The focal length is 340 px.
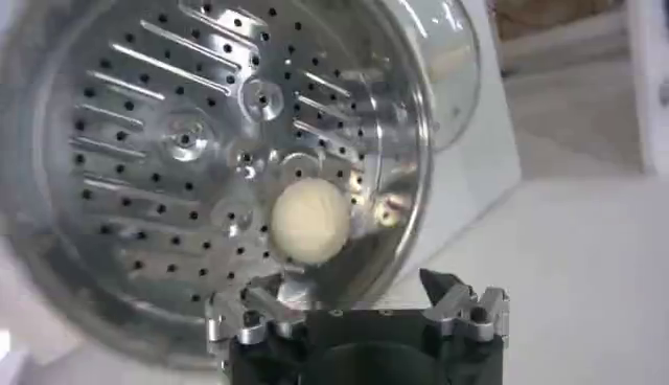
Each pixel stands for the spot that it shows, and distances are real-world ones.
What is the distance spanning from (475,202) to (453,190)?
0.069m

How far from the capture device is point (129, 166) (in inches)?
10.04

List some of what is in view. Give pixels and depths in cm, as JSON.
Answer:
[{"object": "baozi", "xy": [310, 219], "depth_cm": 29.1}, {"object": "steamer", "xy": [125, 126], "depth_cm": 25.0}]

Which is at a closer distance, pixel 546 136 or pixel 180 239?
pixel 180 239

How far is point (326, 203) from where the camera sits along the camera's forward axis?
29.8cm

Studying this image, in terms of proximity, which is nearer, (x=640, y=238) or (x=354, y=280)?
(x=354, y=280)

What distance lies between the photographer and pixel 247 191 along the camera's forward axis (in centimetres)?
30.1

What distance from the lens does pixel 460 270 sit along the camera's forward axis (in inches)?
22.43

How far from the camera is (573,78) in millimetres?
1143

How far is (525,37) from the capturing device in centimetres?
111.8

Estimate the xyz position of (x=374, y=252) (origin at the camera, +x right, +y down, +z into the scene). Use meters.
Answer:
(0.034, 0.050, 0.307)

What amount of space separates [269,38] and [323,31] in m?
0.054

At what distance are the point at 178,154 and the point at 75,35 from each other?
0.323 ft

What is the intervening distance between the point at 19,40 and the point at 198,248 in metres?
0.174

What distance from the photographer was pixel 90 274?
24.5 cm

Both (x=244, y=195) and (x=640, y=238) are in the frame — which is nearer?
(x=244, y=195)

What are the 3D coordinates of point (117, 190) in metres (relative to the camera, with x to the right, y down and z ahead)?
(-0.164, -0.005, 0.253)

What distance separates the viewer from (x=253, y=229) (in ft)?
1.014
